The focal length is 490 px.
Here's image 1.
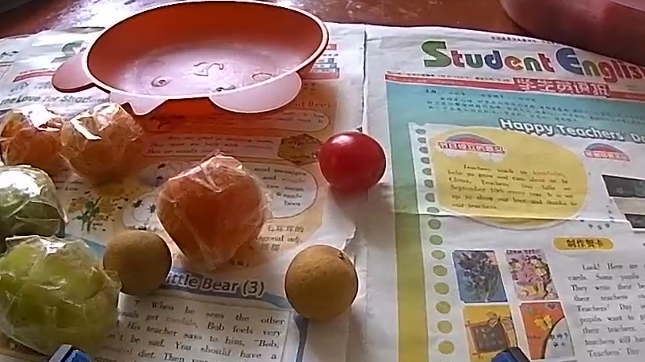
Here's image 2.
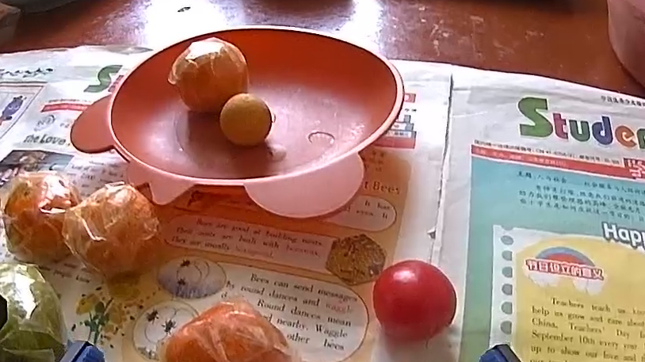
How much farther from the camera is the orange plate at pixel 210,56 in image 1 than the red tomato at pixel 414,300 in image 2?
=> 0.157 metres
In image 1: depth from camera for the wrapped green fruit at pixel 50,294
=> 0.144 metres
